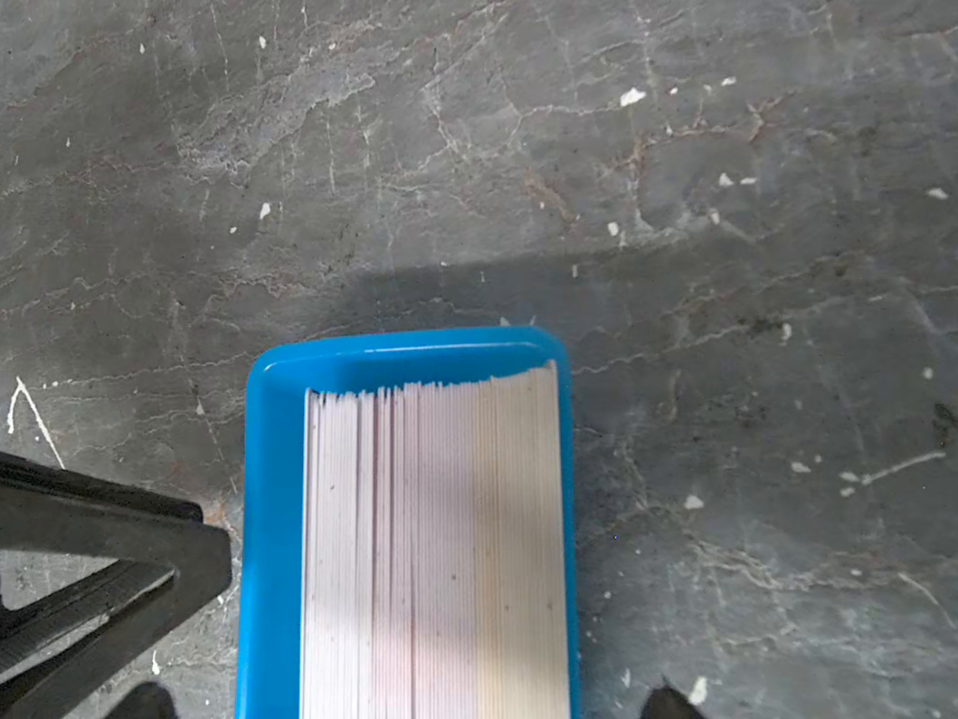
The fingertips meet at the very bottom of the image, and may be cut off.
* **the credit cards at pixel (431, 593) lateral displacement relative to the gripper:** Right 3 millimetres
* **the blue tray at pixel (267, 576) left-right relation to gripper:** Left
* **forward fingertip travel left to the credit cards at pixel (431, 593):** 41 millimetres
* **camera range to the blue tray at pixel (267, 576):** 170 millimetres
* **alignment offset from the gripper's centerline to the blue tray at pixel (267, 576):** Left 42 millimetres, down 36 millimetres
